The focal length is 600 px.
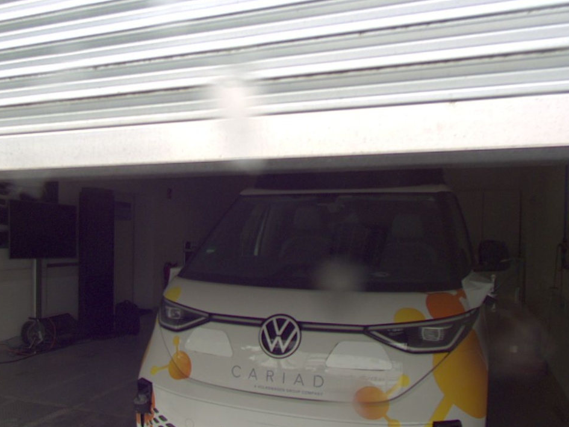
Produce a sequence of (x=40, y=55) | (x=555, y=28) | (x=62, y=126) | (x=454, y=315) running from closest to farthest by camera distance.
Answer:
(x=555, y=28) → (x=40, y=55) → (x=62, y=126) → (x=454, y=315)

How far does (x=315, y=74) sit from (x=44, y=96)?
91cm

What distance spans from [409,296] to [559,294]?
3343 millimetres

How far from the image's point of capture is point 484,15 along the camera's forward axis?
54.3 inches

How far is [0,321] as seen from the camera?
6922mm

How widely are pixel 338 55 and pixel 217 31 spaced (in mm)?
295

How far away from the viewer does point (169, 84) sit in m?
1.72

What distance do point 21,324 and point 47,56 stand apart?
658cm

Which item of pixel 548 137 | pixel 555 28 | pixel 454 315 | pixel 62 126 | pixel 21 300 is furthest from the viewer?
pixel 21 300

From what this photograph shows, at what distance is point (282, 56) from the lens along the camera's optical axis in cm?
146

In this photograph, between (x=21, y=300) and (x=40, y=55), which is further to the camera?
(x=21, y=300)

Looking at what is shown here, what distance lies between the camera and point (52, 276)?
7.80 m

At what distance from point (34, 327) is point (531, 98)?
6.99 metres

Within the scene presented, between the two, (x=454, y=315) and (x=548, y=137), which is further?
(x=454, y=315)

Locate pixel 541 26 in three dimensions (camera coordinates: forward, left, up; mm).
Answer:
(1437, -547, 393)

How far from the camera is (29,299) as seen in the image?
7.43 m

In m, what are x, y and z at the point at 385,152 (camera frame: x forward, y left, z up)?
(1.48, -0.23, 0.14)

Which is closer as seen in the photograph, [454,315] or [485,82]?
[485,82]

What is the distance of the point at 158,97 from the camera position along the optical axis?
1.50 metres

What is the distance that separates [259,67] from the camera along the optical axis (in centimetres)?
145

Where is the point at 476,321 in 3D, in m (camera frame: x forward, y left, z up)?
(3.11, -0.92, -0.52)

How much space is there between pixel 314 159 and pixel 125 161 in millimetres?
647

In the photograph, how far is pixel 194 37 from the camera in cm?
142
